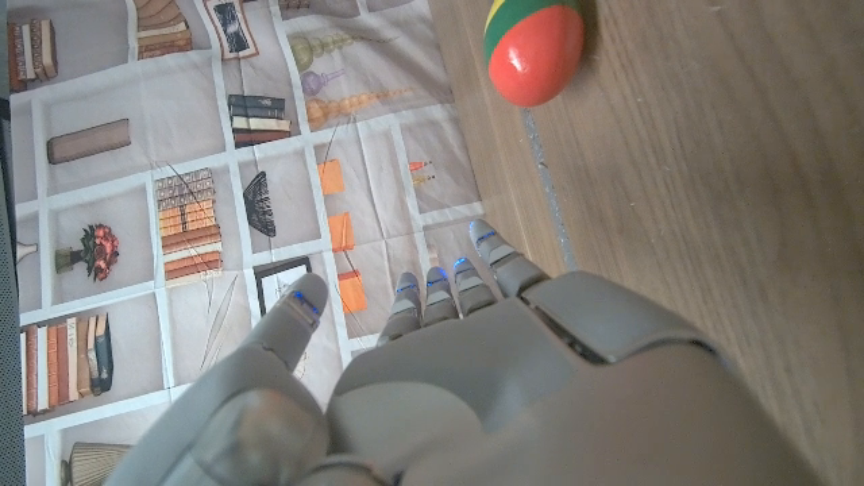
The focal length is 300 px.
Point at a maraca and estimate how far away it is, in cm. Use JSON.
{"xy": [535, 27], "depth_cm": 15.9}
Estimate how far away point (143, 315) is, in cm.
50.5
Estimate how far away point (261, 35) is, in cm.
56.9
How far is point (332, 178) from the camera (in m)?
0.530
